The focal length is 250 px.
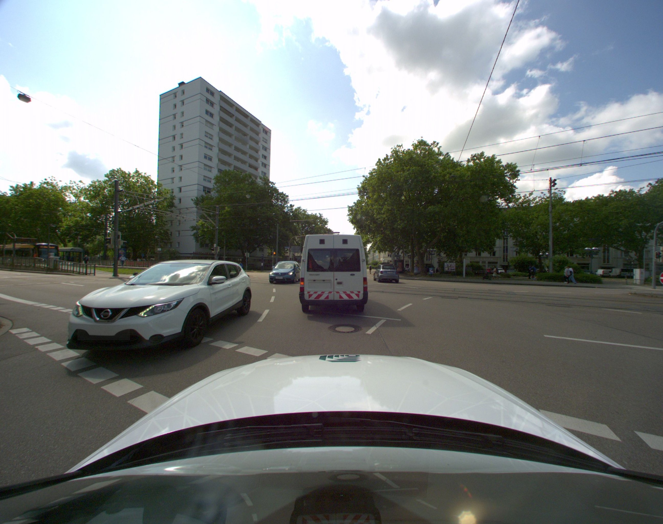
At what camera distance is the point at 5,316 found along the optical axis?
22.8 feet

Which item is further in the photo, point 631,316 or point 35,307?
point 35,307

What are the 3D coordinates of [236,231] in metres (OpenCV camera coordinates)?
(-20.14, -5.76, 50.07)

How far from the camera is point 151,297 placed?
4222mm

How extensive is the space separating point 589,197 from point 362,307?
64.1 metres

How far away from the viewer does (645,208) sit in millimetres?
42688

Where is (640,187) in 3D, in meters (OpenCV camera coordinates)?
(54.33, -12.84, 44.25)

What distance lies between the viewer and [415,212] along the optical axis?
31041mm

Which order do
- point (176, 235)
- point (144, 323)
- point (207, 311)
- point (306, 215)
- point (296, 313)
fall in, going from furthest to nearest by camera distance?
1. point (306, 215)
2. point (176, 235)
3. point (296, 313)
4. point (207, 311)
5. point (144, 323)

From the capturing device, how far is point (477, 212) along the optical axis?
29411mm

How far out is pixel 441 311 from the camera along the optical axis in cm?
780

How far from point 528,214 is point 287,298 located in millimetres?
66143

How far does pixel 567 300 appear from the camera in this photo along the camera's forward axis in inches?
424

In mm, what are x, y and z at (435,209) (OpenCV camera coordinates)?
(11766, -5922, 29490)

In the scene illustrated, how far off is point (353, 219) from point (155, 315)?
31540mm

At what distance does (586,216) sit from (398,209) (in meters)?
46.9

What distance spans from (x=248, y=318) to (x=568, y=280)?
3127 centimetres

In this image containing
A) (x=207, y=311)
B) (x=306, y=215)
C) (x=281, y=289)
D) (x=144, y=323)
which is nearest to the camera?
(x=144, y=323)

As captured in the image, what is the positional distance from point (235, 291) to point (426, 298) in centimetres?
757

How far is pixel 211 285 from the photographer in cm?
519

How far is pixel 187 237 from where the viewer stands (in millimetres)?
60719

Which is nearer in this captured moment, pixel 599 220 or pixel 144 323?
pixel 144 323

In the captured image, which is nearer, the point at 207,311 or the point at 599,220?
the point at 207,311
